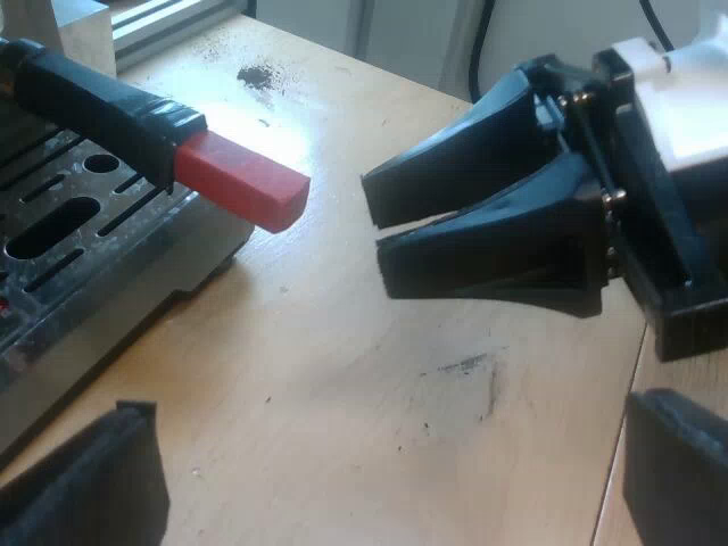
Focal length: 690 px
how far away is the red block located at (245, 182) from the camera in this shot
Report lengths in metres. Roughly 0.248 m
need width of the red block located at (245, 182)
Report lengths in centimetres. Roughly 2.4 cm
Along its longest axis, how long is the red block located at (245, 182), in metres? Roughly 0.051 m
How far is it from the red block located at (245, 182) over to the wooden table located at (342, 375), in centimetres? Roughly 16.6 cm
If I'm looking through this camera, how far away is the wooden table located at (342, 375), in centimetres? Roughly 38.7 cm
